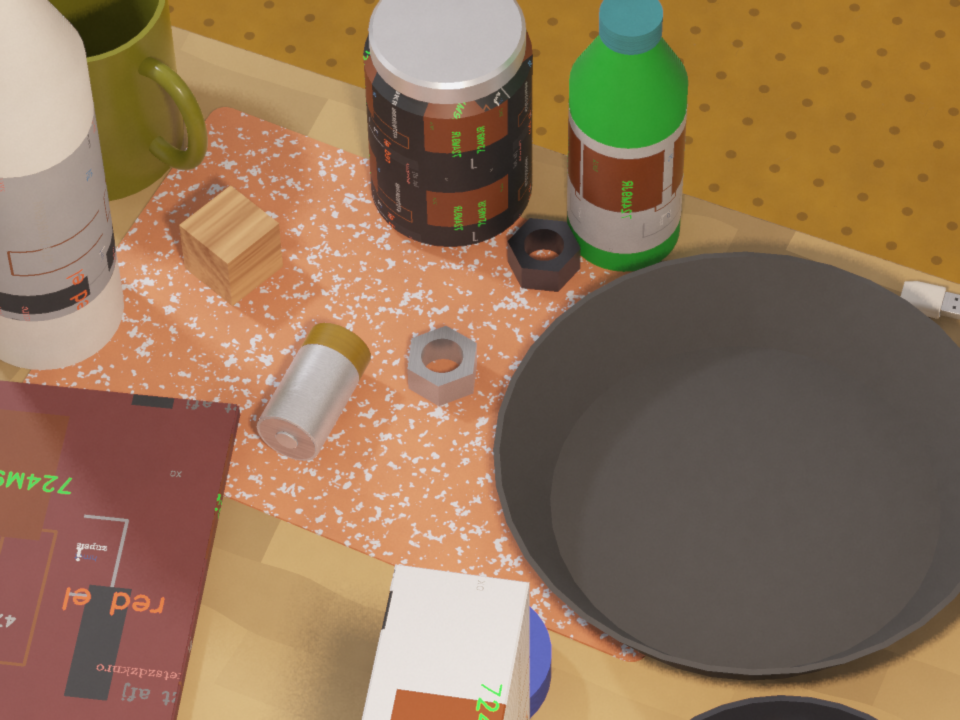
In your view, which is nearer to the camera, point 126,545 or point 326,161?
point 126,545

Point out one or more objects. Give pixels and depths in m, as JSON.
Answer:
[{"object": "nut", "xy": [543, 240], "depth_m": 1.744}, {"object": "battery", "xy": [314, 391], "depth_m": 1.660}]

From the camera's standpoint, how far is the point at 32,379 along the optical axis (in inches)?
67.15

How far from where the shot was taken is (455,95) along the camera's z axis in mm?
1655

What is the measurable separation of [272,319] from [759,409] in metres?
0.247

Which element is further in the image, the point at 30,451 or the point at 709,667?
the point at 30,451

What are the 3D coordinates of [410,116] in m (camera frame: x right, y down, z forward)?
(-0.033, -0.117, 1.668)

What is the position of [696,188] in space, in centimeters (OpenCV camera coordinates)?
(18.7, -14.8, 298.7)

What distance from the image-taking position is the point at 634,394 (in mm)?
1691

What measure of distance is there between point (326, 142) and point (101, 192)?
7.21 inches

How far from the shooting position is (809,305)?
5.555 feet

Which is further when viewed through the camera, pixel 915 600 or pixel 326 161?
pixel 326 161

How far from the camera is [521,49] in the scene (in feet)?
5.464

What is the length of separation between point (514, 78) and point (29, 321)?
262 mm

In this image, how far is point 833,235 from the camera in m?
2.955

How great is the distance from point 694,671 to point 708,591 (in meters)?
0.050

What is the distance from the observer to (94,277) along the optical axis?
1.673 meters

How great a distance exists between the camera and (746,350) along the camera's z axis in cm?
170.6
